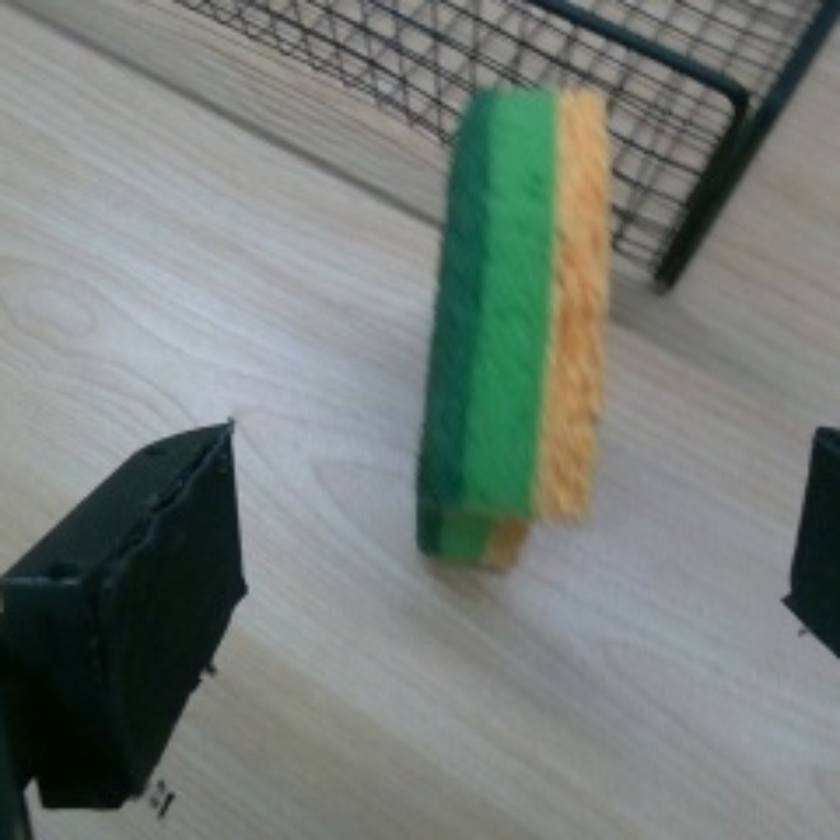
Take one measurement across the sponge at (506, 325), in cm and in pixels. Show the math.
Actual size: about 2.7 cm
Edges: (434, 318), (601, 335)
Size in pixels = sqrt((601 - 434)^2 + (335 - 318)^2) = 168 px
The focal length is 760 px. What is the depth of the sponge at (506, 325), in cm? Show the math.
Depth = focal length * actual size / size in pixels = 760 * 2.7 / 168 = 12.2 cm
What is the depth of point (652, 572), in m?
0.200
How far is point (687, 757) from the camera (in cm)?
18.4
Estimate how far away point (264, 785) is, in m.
0.183
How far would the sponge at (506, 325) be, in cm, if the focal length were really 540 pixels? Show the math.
Depth = focal length * actual size / size in pixels = 540 * 2.7 / 168 = 8.7 cm
